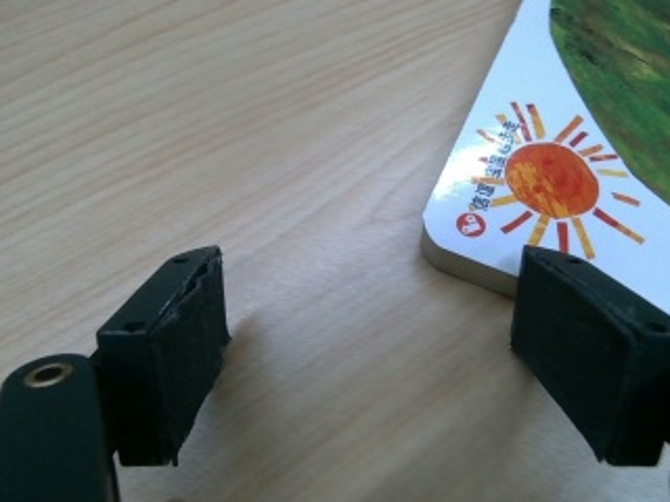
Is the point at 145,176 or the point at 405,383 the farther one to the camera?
the point at 145,176

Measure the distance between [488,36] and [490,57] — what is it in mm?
11

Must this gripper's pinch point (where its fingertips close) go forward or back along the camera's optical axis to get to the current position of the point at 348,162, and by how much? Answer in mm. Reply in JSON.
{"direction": "forward", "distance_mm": 21}

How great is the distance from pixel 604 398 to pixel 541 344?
0.016 m

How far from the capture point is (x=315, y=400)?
0.331 feet

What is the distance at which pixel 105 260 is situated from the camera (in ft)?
0.394

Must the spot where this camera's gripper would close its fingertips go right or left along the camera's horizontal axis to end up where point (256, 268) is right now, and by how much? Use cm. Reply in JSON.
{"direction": "left", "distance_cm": 2.8}

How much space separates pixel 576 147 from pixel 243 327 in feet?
0.320

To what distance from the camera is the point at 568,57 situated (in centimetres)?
13.5

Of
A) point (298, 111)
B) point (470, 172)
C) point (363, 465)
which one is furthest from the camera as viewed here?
point (298, 111)

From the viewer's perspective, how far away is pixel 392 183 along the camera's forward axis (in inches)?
5.11

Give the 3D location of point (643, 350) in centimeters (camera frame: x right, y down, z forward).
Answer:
(4.1, 1.3, 6.1)

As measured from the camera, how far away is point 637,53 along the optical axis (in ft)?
0.444

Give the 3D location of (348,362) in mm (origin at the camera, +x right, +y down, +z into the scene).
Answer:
(3, 26, 105)

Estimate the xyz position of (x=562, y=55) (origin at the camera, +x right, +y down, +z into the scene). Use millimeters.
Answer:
(68, -58, 136)

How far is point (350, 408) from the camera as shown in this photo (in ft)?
0.327

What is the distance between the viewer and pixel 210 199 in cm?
12.9

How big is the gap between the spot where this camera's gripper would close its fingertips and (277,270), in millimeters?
23

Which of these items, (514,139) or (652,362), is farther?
(514,139)

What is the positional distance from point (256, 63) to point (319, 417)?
11.9cm

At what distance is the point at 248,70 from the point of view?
15.6cm

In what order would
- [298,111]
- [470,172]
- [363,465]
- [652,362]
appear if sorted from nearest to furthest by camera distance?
[652,362], [363,465], [470,172], [298,111]

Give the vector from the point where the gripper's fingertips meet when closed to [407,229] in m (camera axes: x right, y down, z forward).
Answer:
(0.012, -0.013, 0.009)

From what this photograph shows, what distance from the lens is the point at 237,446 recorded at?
0.097 m

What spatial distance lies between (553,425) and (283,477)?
0.058 metres

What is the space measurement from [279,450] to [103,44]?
6.11 inches

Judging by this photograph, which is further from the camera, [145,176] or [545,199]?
[145,176]
